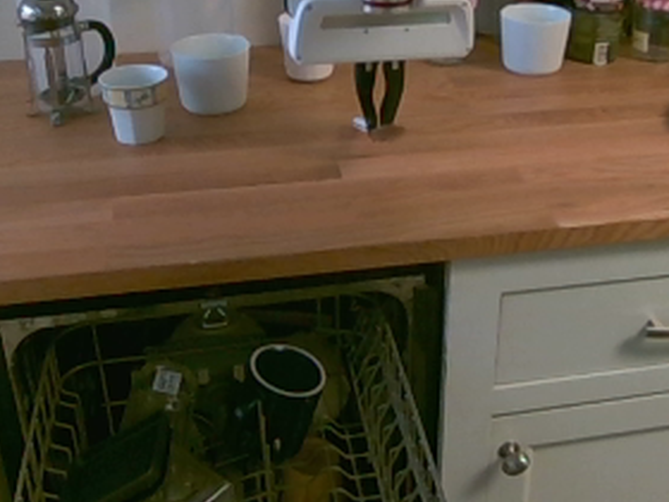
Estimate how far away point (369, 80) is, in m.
1.050
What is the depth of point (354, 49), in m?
1.022
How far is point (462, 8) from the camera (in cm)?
102.1
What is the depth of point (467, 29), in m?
1.037
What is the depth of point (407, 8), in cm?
100.9
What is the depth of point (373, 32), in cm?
101.9
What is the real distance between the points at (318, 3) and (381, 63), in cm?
11.1
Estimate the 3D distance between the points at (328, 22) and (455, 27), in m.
0.139
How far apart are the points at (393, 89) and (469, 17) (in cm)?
11.5
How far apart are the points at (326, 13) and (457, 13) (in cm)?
14.3
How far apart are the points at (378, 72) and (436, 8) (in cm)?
9.4
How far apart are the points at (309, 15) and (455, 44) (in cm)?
16.6
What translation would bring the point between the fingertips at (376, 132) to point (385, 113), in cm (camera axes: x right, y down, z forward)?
1.0, -2.1, -2.1
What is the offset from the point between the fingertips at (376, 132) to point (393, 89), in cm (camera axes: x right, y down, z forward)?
1.8, -4.7, -3.3
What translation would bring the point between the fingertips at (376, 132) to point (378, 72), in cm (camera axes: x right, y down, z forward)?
0.2, -6.4, -4.5
